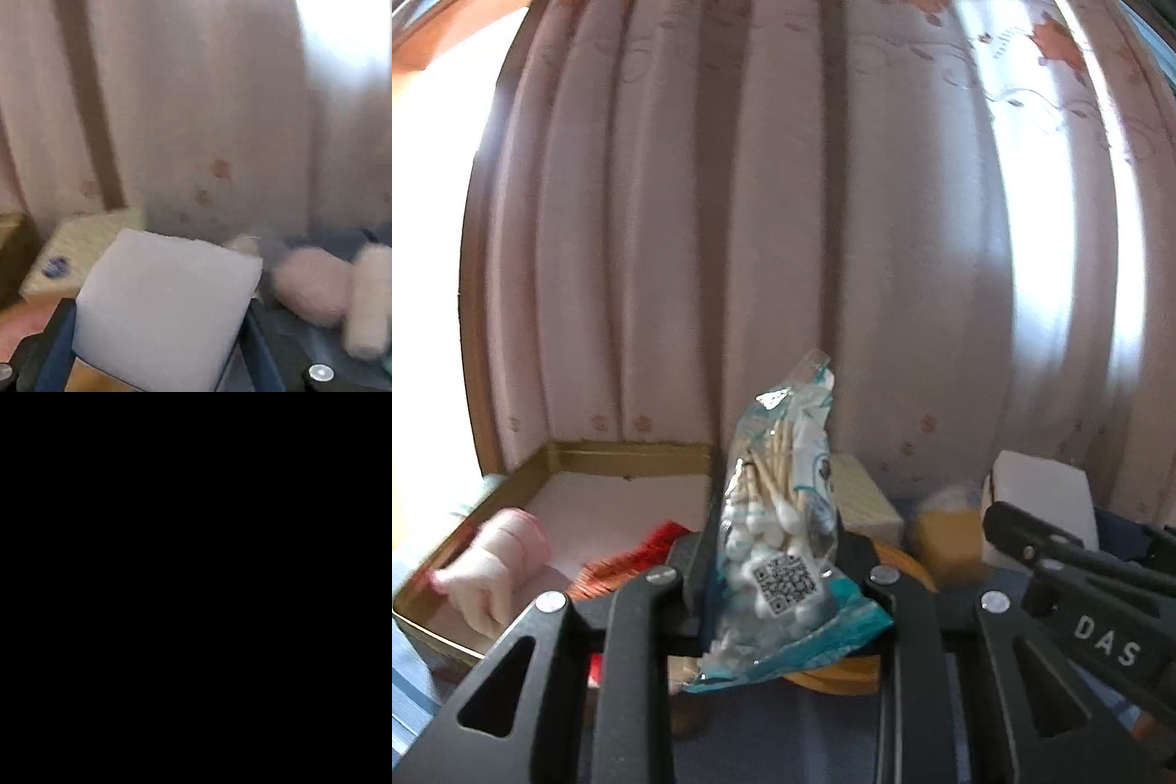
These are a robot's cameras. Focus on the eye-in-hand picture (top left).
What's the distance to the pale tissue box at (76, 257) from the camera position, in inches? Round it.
10 inches
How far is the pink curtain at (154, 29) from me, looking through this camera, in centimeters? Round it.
27 centimeters
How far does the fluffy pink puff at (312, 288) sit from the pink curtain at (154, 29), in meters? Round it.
0.25 meters
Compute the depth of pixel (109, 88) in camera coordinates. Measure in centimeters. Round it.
30 centimeters
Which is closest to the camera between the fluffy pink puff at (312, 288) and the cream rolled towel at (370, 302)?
The cream rolled towel
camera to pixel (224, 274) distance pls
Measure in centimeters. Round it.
11 centimeters
